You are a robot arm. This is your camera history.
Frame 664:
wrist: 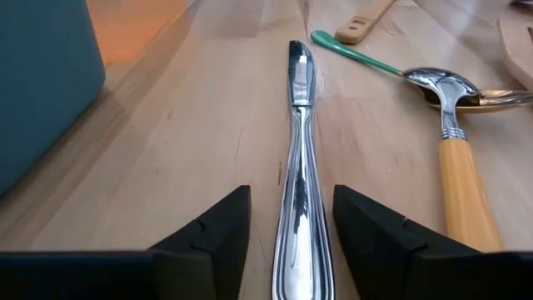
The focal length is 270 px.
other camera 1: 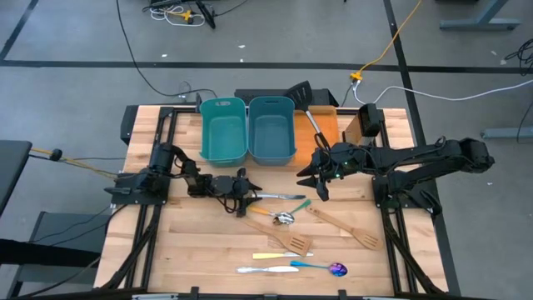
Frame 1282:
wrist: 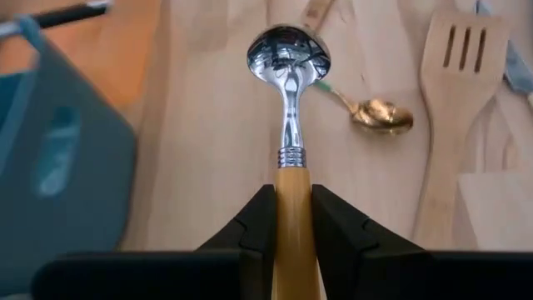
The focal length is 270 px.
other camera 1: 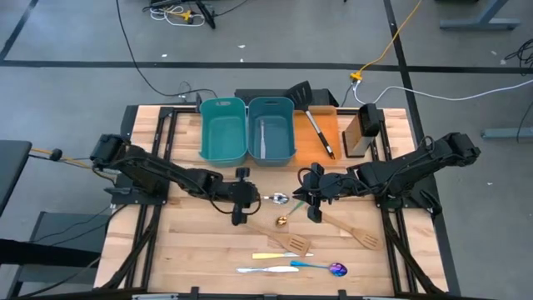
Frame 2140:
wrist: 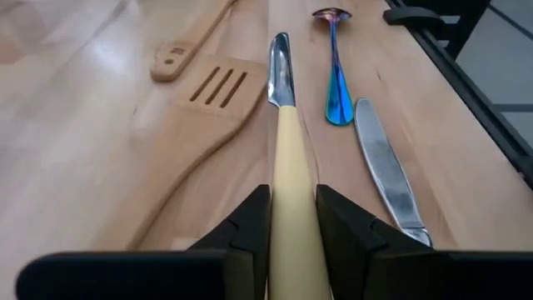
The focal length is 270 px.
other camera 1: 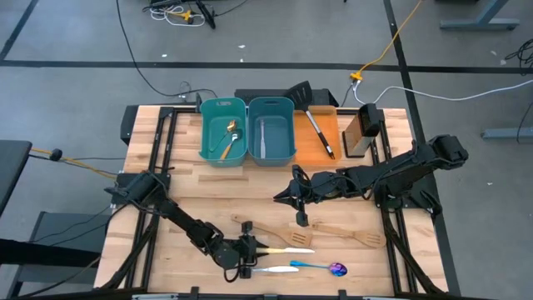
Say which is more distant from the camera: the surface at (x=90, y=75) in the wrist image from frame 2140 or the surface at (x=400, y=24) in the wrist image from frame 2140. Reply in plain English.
Looks like the surface at (x=400, y=24) in the wrist image from frame 2140.
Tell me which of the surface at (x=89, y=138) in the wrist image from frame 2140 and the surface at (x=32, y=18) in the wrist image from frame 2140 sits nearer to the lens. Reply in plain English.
The nearer one is the surface at (x=89, y=138) in the wrist image from frame 2140.
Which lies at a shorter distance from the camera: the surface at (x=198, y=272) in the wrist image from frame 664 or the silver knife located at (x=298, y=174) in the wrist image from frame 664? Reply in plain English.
The surface at (x=198, y=272) in the wrist image from frame 664 is closest.
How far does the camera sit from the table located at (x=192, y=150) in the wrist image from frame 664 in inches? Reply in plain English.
Maybe 5.4 inches.
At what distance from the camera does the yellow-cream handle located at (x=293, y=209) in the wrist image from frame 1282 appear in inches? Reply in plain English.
3.7 inches or so.
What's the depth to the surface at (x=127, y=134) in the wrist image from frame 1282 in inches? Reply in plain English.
About 10.0 inches from the camera.
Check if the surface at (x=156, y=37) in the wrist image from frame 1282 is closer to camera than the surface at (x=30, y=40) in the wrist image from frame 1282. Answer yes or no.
No.
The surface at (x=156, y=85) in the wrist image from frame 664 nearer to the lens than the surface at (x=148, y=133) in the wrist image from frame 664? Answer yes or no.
No.
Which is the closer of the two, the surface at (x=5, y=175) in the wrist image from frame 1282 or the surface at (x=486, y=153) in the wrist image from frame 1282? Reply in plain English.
The surface at (x=5, y=175) in the wrist image from frame 1282 is nearer the lens.
